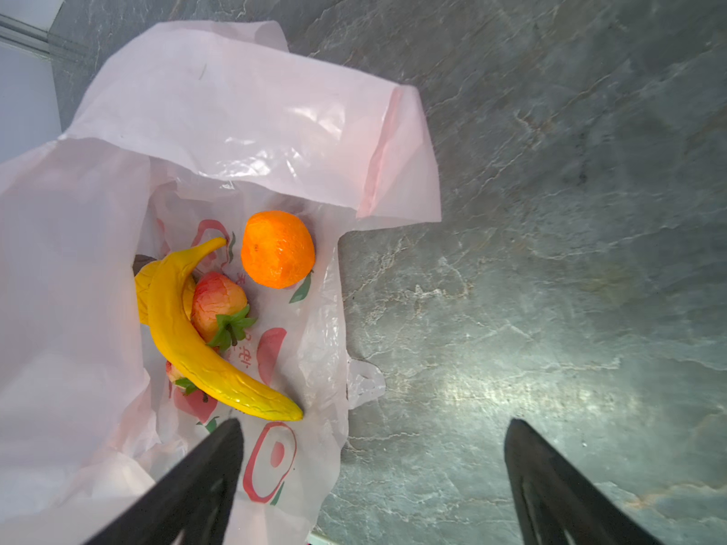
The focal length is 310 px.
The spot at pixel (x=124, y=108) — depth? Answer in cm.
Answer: Approx. 13.3 cm
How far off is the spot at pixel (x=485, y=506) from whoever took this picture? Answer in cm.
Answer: Approx. 19.6 cm
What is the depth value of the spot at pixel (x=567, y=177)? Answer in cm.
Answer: Approx. 15.6 cm
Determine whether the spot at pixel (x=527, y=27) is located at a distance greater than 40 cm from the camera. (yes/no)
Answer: No
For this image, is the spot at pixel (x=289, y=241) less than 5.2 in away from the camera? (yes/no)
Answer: No
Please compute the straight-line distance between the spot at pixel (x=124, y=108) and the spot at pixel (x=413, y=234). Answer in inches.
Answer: Approx. 6.3 in
